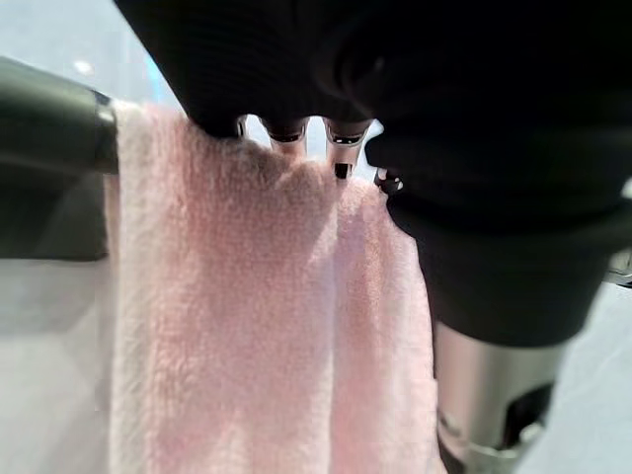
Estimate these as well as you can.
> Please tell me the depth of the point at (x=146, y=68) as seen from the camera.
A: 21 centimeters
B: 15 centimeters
B: 15 centimeters
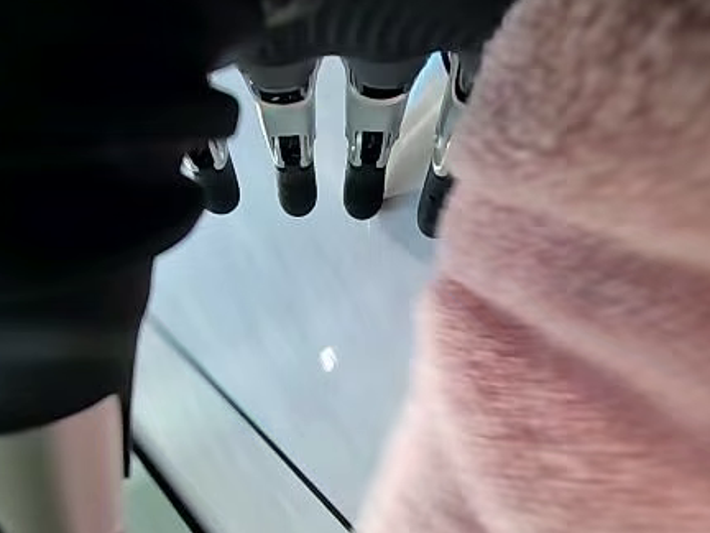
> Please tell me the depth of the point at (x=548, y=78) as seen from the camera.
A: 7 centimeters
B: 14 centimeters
A: 7 centimeters
